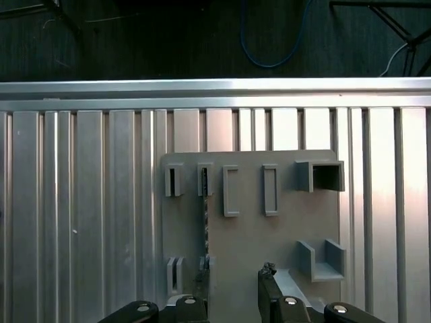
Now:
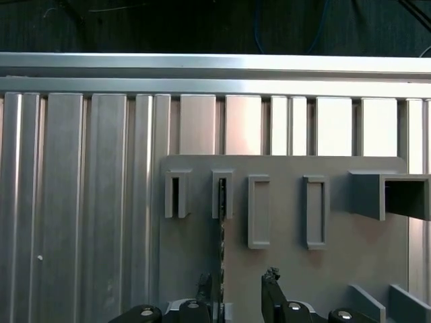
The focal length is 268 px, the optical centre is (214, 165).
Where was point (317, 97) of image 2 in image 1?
[272, 108]
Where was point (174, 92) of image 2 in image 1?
[168, 108]
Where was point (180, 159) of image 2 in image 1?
[174, 155]
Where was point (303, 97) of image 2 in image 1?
[262, 109]
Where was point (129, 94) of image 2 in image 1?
[136, 110]
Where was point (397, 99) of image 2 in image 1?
[329, 108]
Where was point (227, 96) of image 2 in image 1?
[208, 109]
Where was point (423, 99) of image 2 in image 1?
[348, 108]
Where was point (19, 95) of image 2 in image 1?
[56, 113]
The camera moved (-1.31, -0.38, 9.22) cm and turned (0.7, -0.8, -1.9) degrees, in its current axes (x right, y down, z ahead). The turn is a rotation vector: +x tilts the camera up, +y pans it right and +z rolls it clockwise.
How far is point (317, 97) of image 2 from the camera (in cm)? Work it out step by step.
Match in image 1: (272, 108)
Lens distortion: small
With the camera's turn undone = (272, 108) rotated by (-0.7, 0.8, 1.9) degrees = (278, 113)
Disparity in x = 278 - 317 = -39 px
Pixels from centre = 278 - 214 = 64 px
Depth = (focal length · move right - pixels from centre · move ahead) / disparity = (268 · (-1.31) - 64 · 9.22) / (-39) = (-351.08 - 590.08) / (-39) = -941.16 / (-39) = 24.1 cm
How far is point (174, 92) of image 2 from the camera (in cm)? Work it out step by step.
Match in image 1: (168, 108)
Lens distortion: small
With the camera's turn undone = (168, 108) rotated by (-0.7, 0.8, 1.9) degrees = (174, 110)
Disparity in y = 110 - 92 = 18 px
Pixels from centre = 110 - 165 = -55 px
Depth = (focal length · move down - pixels from centre · move ahead) / disparity = (268 · (-0.38) - (-55) · 9.22) / 18 = (-101.84 - (-507.1)) / 18 = 405.26 / 18 = 22.5 cm
